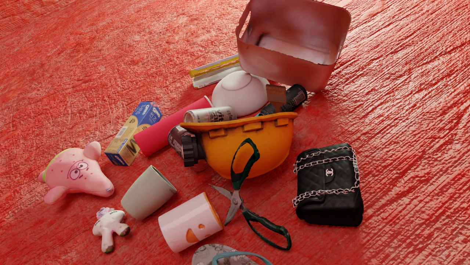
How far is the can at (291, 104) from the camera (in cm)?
86.5
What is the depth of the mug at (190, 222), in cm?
67.0
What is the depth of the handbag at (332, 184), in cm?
63.7
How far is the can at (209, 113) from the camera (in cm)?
86.1
